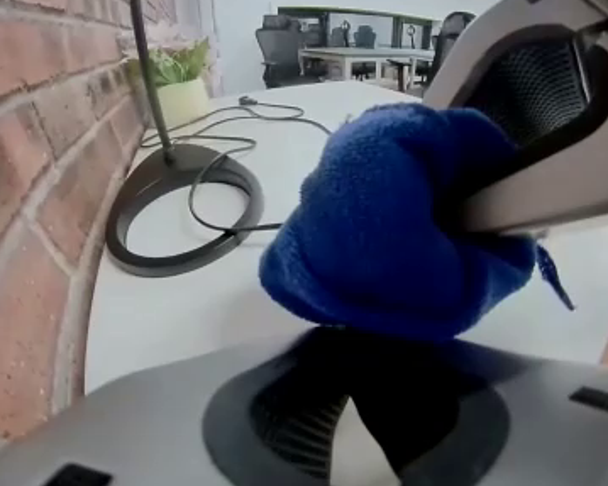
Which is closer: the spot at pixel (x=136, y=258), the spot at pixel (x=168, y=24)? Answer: the spot at pixel (x=136, y=258)
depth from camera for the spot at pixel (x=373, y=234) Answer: 7 cm
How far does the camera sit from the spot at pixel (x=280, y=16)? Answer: 216 cm
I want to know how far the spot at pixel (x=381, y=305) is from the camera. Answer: 8 cm
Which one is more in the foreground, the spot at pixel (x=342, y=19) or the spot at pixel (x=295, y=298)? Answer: the spot at pixel (x=295, y=298)
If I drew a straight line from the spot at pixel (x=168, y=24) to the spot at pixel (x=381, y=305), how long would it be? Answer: 56 cm
